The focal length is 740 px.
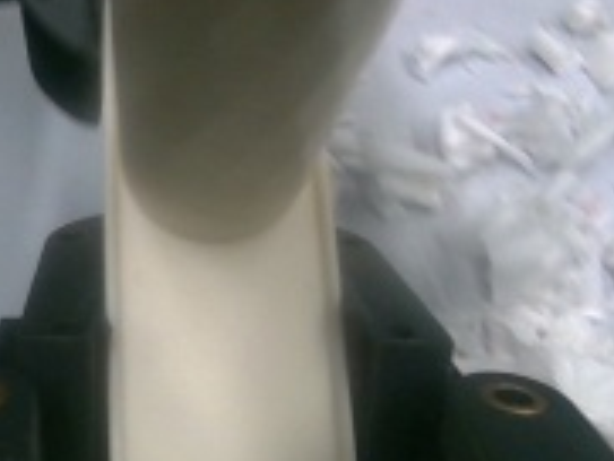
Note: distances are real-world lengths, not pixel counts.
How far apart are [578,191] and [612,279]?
3.3cm

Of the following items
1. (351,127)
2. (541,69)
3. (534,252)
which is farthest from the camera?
(541,69)

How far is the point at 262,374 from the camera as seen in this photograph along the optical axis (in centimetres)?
8.6

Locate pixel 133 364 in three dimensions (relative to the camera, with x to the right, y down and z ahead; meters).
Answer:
(-0.020, 0.016, 0.083)

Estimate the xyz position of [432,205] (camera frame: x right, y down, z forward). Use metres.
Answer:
(0.037, -0.008, 0.239)

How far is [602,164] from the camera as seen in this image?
10.44 inches

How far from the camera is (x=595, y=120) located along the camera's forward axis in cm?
28.0

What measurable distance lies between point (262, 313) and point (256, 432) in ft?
0.050

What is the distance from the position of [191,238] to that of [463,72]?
211 mm

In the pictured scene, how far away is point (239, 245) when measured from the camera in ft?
0.316

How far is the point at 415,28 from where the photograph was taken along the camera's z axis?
11.89 inches

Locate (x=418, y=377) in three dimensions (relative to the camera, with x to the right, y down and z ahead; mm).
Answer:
(11, 16, 82)

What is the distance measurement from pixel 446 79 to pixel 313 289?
204mm

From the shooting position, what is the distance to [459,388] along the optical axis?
7.8 centimetres

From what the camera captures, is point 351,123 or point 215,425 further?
point 351,123

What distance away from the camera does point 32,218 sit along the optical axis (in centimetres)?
21.4

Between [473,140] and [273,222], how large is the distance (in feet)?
0.563

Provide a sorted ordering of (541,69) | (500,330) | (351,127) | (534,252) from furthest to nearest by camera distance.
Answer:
(541,69), (351,127), (534,252), (500,330)

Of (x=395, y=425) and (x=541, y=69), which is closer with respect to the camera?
(x=395, y=425)

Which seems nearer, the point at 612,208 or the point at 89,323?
the point at 89,323

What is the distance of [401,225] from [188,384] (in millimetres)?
156

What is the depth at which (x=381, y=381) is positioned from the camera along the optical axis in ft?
0.269

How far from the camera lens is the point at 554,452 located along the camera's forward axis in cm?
6.9
